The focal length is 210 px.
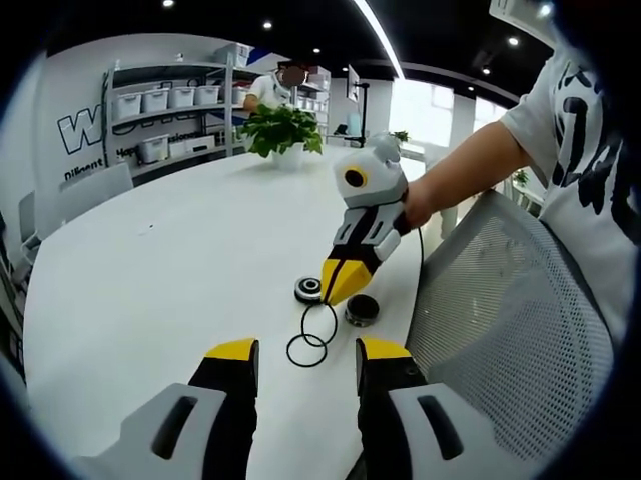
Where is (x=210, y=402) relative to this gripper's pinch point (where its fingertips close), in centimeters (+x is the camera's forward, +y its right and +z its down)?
(-6.7, -3.8, -0.6)

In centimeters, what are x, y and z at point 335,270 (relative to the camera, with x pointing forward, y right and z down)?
(21.1, 1.9, 2.7)

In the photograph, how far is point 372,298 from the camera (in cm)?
26.1

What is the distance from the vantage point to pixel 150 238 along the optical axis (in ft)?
1.257

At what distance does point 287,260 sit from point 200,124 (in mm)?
3075

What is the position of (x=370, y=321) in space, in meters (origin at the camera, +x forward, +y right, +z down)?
(0.240, 0.065, 0.095)

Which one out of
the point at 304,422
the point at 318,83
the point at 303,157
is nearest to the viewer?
the point at 304,422

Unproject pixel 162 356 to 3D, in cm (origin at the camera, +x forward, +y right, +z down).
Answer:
(17.5, -18.2, 13.4)

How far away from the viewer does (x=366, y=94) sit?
1.747m

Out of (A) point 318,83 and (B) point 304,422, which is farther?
(A) point 318,83

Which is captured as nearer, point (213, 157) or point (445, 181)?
point (445, 181)

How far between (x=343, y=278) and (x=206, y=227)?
369mm

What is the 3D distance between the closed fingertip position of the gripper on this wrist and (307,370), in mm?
108

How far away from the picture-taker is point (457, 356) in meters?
0.183

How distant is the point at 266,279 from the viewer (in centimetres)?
30.9

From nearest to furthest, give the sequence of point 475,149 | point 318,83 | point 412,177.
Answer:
point 475,149
point 412,177
point 318,83

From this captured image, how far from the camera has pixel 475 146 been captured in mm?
227

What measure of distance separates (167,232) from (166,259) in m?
0.121

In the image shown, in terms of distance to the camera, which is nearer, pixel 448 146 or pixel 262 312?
pixel 262 312

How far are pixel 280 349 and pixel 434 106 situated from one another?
5789mm

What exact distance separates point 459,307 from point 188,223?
1.849ft

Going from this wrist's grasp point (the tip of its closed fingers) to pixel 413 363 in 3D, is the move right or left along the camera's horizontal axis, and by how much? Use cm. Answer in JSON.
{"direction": "right", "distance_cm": 4.2}

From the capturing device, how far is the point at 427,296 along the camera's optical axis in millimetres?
313

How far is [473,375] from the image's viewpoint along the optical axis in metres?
0.145

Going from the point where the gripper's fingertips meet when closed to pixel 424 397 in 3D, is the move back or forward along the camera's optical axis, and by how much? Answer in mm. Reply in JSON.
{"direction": "back", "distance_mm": 61}

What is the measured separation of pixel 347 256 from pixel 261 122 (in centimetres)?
81.1

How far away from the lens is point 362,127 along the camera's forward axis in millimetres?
1951
